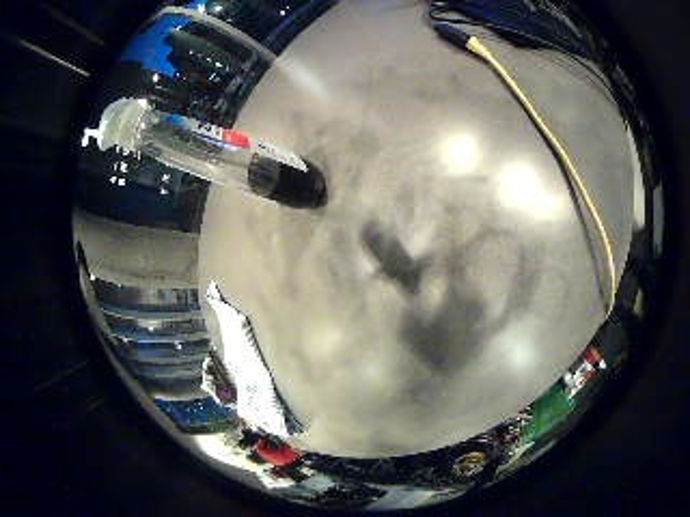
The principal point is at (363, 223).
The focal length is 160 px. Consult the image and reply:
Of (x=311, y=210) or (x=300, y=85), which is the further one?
(x=300, y=85)

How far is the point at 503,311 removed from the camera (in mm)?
81

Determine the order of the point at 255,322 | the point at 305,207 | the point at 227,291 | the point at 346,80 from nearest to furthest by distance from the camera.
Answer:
the point at 305,207, the point at 346,80, the point at 255,322, the point at 227,291

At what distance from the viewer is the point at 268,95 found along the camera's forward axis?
33.2cm

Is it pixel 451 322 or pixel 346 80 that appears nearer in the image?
pixel 451 322

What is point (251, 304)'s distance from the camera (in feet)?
0.729

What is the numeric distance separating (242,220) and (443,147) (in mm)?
341

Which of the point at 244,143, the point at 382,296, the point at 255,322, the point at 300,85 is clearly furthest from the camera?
the point at 300,85

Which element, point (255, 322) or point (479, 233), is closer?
point (479, 233)

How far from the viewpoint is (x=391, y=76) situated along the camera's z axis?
0.152 metres

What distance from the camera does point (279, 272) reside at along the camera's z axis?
7.41 inches

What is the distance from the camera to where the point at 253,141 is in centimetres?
10.1

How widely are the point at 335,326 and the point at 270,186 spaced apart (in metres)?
0.142

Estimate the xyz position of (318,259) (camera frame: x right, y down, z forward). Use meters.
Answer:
(-0.051, 0.045, 0.160)

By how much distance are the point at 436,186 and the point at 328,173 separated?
110 mm

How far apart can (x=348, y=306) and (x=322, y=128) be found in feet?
0.673

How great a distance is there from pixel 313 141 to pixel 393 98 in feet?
0.359

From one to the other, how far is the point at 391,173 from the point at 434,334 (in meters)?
0.135

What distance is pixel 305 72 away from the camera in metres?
0.258

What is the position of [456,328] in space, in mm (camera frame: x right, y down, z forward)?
(64, 82, 94)

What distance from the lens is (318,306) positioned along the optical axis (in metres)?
0.152

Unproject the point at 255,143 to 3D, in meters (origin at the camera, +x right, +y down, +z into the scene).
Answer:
(-0.087, -0.056, 0.103)

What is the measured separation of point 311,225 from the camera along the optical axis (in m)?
0.170
